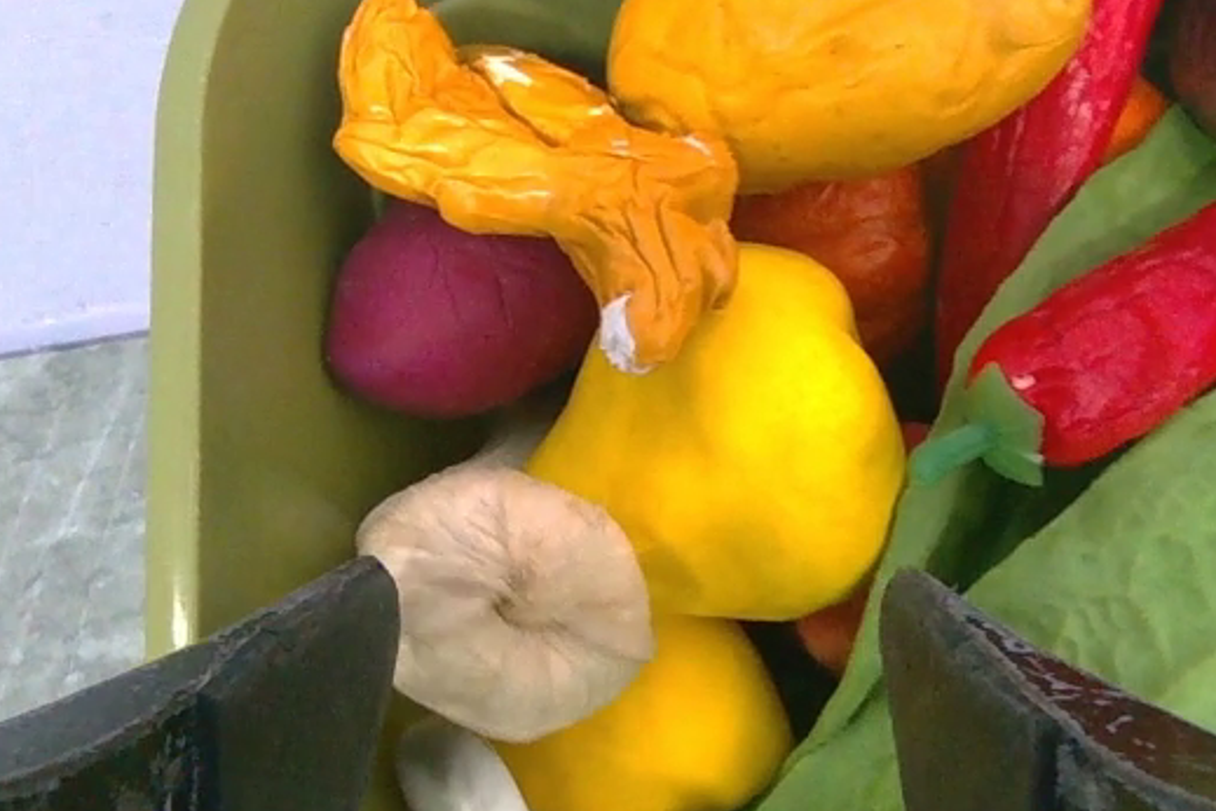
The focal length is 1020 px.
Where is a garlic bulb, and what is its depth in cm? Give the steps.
Pixel: (507, 556)
Edges: (453, 467), (558, 728)
Size in pixels = sqrt((558 - 453)**2 + (728 - 467)**2) = 281 px
Real size ~ 4.8 cm
Depth = focal length * real size / size in pixels = 1020 * 4.8 / 281 = 17.4 cm
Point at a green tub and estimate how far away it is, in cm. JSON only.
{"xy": [272, 458], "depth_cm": 15.9}
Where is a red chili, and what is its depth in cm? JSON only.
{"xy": [1128, 341], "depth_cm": 16.7}
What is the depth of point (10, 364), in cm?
33.8
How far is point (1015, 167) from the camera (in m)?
0.203
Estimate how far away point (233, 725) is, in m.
0.095
